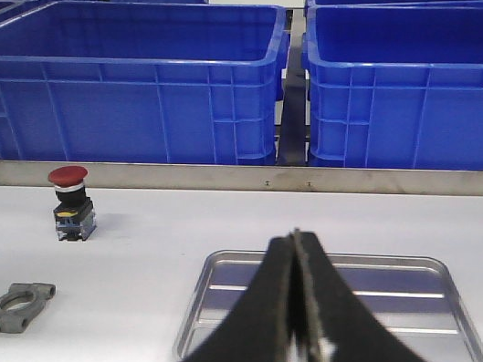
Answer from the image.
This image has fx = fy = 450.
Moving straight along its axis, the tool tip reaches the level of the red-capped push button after 33 cm.
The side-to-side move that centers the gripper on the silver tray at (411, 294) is 11 cm to the right.
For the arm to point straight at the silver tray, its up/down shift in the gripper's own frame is 20 cm down.
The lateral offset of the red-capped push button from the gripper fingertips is 23 cm to the left.
